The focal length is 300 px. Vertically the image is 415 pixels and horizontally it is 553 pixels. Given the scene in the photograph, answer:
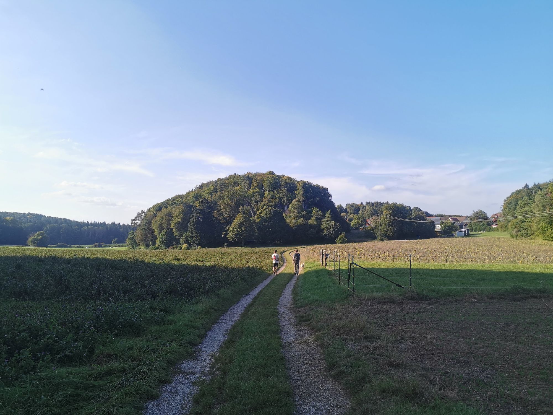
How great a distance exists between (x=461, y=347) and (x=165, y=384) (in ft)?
20.6

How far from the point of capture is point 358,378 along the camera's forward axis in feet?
18.1

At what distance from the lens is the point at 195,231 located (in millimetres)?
79500

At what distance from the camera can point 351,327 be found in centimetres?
827

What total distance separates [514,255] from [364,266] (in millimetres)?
20232

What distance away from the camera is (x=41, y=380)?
16.7 ft

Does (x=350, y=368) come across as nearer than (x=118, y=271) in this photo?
Yes

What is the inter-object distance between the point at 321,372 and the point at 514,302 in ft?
36.2

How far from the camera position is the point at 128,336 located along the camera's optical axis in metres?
7.80

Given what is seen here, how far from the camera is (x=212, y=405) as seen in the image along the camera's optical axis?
484cm

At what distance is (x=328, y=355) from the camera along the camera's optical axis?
682 centimetres

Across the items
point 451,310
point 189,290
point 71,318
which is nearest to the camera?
point 71,318

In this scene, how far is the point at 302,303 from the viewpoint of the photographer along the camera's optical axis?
12.9m

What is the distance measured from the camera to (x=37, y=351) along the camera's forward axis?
598 centimetres

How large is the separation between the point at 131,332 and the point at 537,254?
4131 cm

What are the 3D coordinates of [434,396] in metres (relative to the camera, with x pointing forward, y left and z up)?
(4.56, -2.37, -2.83)

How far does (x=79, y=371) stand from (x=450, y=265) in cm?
2706

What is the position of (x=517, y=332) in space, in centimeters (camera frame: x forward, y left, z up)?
(795, -629, -327)

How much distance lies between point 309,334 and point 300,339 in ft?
1.71

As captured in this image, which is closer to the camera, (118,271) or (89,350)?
(89,350)

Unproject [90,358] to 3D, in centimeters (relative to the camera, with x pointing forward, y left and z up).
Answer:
(628, 385, -313)

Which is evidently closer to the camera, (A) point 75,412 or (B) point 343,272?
(A) point 75,412

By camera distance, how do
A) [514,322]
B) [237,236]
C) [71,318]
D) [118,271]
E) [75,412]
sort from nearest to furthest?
[75,412] < [71,318] < [514,322] < [118,271] < [237,236]
